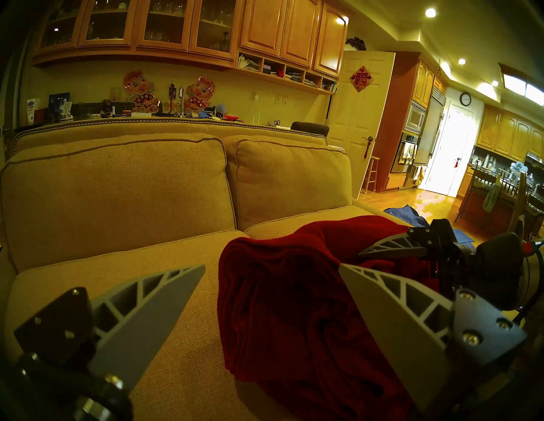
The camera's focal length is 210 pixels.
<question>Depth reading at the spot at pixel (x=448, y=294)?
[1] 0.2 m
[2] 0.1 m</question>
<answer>1</answer>
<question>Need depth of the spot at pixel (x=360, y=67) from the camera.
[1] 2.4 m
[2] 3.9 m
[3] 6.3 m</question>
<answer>1</answer>
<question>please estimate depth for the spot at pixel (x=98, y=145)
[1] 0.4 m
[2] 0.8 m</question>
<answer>1</answer>
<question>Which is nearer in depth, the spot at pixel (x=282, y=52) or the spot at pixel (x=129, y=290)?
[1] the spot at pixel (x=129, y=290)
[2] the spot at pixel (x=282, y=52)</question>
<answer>1</answer>
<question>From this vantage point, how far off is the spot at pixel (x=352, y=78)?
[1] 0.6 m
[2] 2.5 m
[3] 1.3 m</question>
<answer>2</answer>
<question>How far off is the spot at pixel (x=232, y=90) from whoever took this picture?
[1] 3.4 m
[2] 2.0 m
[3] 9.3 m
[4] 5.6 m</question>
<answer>2</answer>
